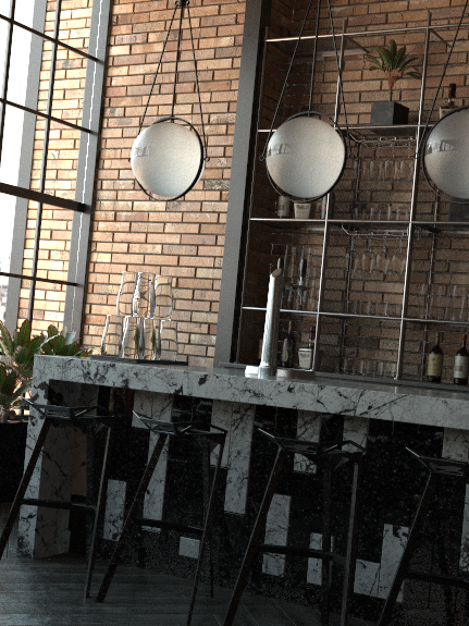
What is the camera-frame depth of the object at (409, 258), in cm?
592.0
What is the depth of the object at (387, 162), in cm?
601.9
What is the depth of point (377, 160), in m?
5.827
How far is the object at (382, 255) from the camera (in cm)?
582.0
